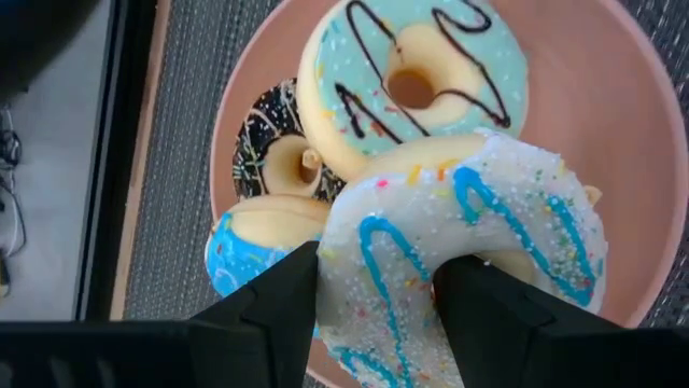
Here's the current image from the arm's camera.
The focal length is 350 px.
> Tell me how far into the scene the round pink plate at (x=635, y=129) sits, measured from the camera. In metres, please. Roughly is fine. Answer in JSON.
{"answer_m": 0.11}
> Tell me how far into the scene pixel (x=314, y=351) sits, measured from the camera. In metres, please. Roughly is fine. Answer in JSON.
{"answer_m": 0.17}
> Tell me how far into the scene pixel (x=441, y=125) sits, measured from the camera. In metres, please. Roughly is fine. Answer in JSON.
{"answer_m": 0.11}
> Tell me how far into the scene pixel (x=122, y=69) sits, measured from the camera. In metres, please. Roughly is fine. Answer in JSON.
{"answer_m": 0.23}
